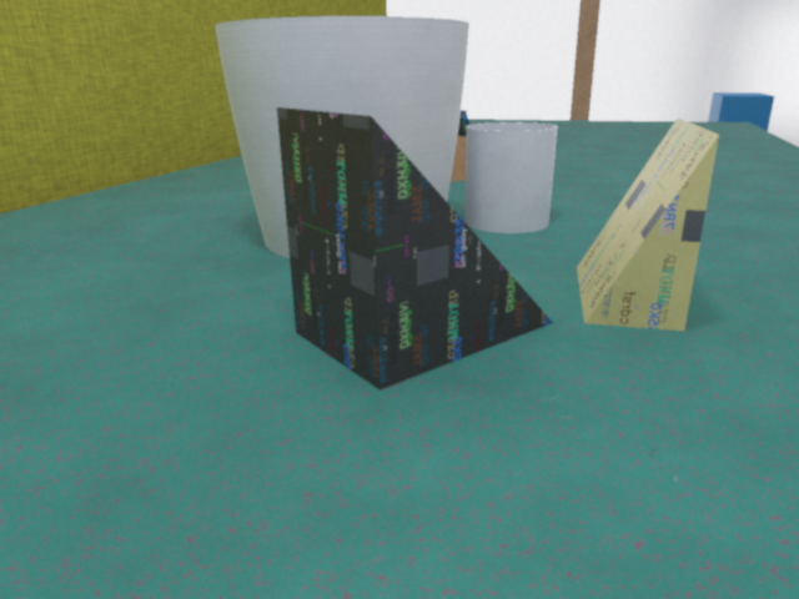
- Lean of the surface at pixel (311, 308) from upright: 0°
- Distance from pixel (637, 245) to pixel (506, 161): 19.0 centimeters
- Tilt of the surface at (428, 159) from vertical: 8°
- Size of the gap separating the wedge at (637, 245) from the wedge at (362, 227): 1.6 centimeters
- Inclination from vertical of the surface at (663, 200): 26°
